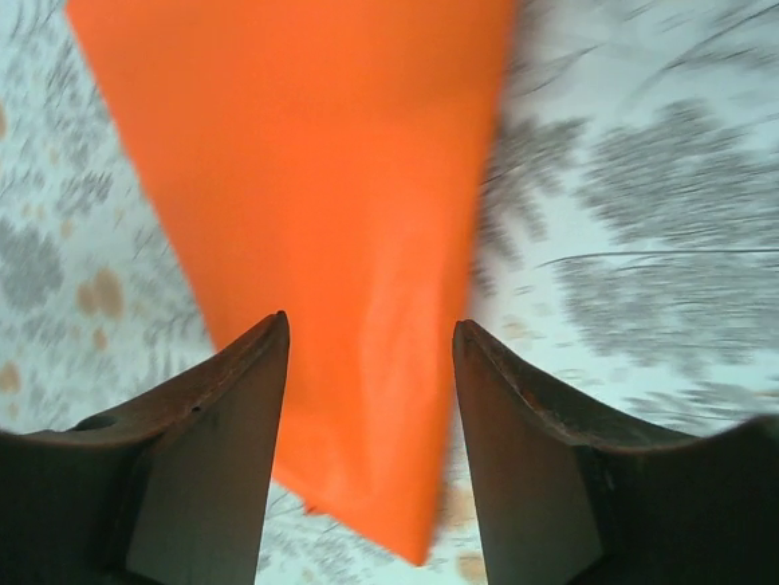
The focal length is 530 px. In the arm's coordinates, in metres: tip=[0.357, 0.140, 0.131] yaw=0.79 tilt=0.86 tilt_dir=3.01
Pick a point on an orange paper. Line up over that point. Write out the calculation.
Orange paper: at (299, 91)
Going straight down, the gripper lands at: (517, 258)
Error right in the picture ~ -0.094 m
Error up in the picture ~ 0.075 m
Picture right, in the arm's axes = (cos(yaw), sin(yaw)) = (cos(0.79), sin(0.79)) = (0.704, 0.710)
Picture up, in the arm's axes = (-sin(yaw), cos(yaw)) = (-0.710, 0.704)
Move = error right * picture right + error up * picture up = -0.094 * (0.704, 0.710) + 0.075 * (-0.710, 0.704) = (-0.119, -0.014) m
New position = tip + move = (0.357, 0.140) + (-0.119, -0.014) = (0.238, 0.126) m
Distance to move = sqrt((-0.119)**2 + (-0.014)**2) = 0.120 m
Already lined up (within 0.02 m)? 0.120 >= 0.02, so no
